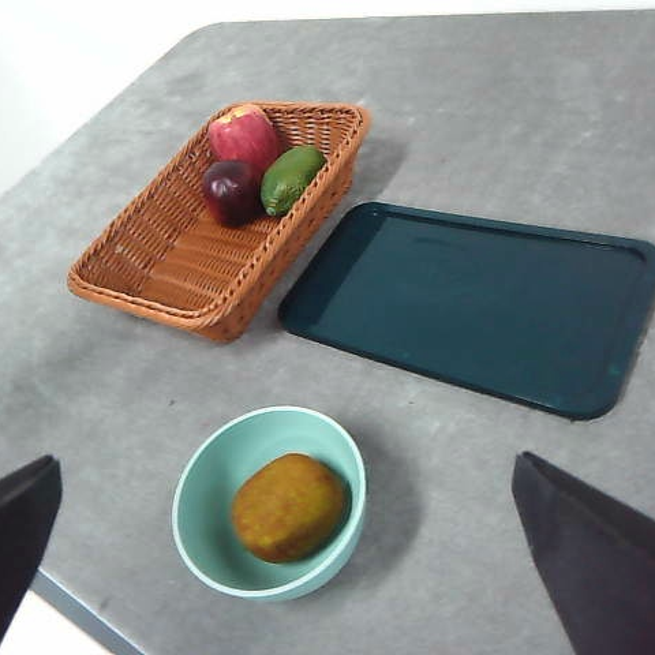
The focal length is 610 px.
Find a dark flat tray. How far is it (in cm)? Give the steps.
Location: (479, 302)
Opposite edges: (321, 245), (641, 340)
Span in pixels = √((641 − 321)² + (340 − 245)²) = 334 px
True span ≈ 27.3 cm
Depth = focal length × true span / span in pixels = 610 × 27.3 / 334 = 49.9 cm
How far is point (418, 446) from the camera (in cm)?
41.8
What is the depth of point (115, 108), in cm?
92.5
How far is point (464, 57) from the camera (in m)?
0.716
